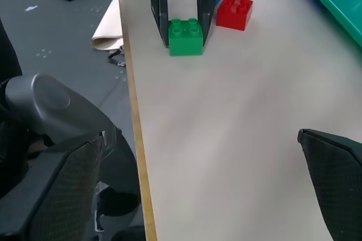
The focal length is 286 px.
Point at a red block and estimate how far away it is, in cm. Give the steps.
Pixel: (234, 12)
Edges: (217, 8), (250, 15)
Span in the image = √((250 - 217)² + (15 - 8)²) = 34 px
Physical span ≈ 3.4 cm
Distance = focal length × physical span / span in the image = 286 × 3.4 / 34 = 28.6 cm
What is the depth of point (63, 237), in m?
0.07
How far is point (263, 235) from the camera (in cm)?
16.8
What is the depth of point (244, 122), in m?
0.22
